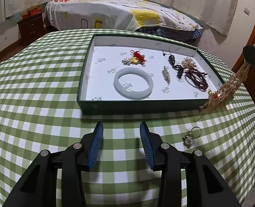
Input: Estimate the distance between the camera and the green tray @ (140, 106). (Unit: cm)
Output: About 14.7 cm.
Input: Assess if the spot at pixel (206, 34) is at a larger distance from the camera than the spot at pixel (148, 101).
Output: Yep.
Input: Which lies at a shorter distance from the camera: the spot at pixel (156, 113) or the spot at pixel (152, 42)?
Output: The spot at pixel (156, 113).
